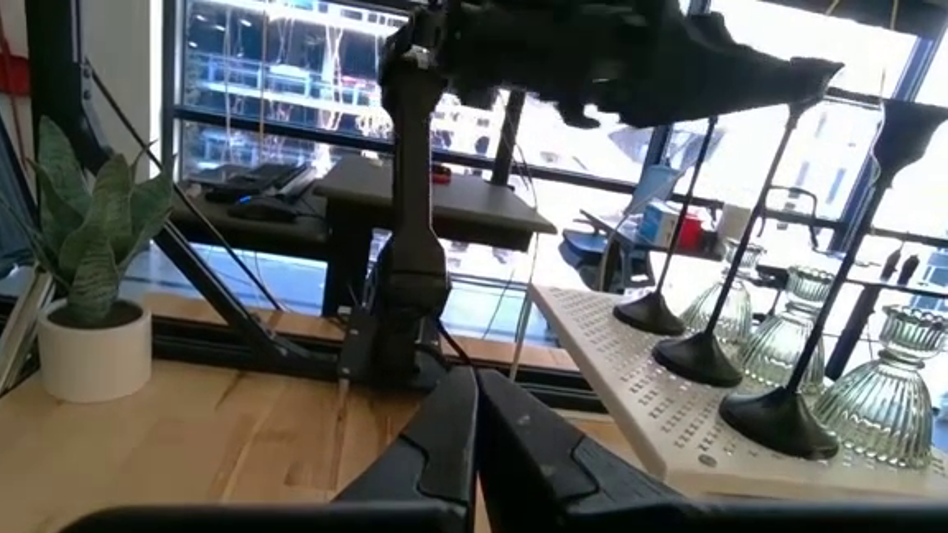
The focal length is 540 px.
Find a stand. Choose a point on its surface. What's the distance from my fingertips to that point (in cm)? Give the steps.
Where the fingertips would meet: pixel (484, 387), depth ~ 10.9 cm
Stand: pixel (891, 395), depth ~ 34.0 cm
Forward = object depth - fingertip depth = 34.0 - 10.9 = 23.1 cm
Right of the fingertips ~ 28.5 cm
Down from the fingertips ~ 4.5 cm
Total distance = sqrt(forward**2 + right**2 + down**2) = sqrt(23.1**2 + 28.5**2 + 4.5**2) = 37.0 cm
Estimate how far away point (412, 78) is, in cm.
62.3
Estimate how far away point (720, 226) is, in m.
2.19
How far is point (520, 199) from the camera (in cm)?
122.6
